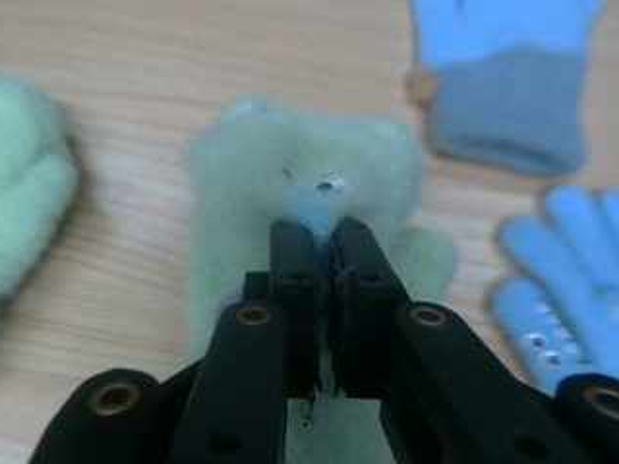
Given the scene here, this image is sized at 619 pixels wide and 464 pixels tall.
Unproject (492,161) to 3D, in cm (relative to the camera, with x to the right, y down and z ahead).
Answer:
(7.2, -2.8, 17.3)

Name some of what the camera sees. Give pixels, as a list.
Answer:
- green mitten (304, 178)

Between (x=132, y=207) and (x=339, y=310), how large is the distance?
107 mm

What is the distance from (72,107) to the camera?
170 millimetres

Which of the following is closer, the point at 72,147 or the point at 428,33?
the point at 72,147

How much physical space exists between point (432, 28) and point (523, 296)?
126mm

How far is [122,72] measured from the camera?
17.9 centimetres

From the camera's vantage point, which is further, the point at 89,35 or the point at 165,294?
the point at 89,35

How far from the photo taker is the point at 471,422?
5.1cm

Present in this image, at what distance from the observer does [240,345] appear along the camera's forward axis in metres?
0.063

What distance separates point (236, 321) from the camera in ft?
0.224

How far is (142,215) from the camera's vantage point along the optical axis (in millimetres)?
156

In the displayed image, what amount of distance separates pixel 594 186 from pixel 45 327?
217 mm

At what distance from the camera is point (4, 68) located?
0.174 meters

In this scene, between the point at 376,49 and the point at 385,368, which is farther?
the point at 376,49

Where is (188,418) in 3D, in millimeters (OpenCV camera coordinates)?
(-14, 22, 49)

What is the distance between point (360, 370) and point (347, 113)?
129 millimetres

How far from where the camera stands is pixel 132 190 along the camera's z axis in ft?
0.521
